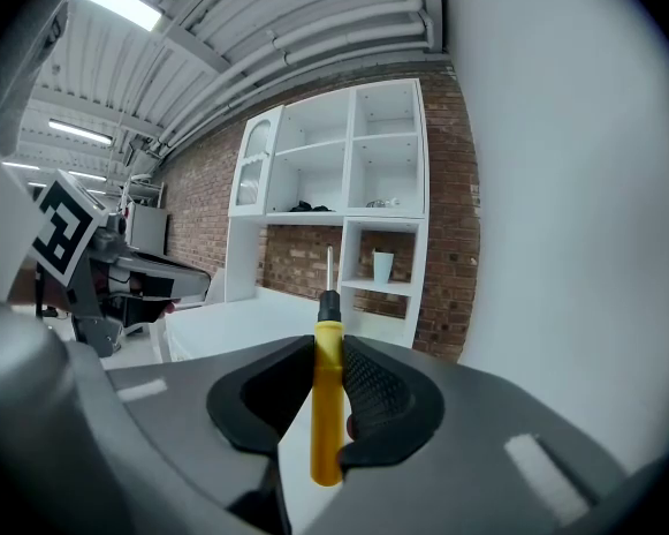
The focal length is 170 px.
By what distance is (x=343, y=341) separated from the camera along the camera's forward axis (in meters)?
0.108

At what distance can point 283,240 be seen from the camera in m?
1.174

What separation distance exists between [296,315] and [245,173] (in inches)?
34.37

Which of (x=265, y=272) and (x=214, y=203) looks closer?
(x=265, y=272)

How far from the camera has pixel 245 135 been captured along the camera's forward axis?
2.860 ft

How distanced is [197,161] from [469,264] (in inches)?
117.13

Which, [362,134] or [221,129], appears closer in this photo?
[362,134]

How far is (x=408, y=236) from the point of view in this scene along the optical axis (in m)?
0.876

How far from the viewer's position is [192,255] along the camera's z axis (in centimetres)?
168.7

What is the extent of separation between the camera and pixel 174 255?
191.1cm

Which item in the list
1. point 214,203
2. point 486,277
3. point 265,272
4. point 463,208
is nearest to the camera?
point 486,277

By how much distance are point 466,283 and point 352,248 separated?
0.636 metres

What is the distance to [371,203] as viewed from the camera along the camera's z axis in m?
0.730

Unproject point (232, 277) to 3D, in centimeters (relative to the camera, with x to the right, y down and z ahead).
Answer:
(-64.1, 6.7, 100.2)

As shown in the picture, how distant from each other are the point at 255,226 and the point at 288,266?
1.196 ft

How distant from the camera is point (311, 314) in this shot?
998mm

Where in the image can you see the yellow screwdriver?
(327, 421)

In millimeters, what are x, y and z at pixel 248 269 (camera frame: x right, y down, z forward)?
(-584, 16, 1109)
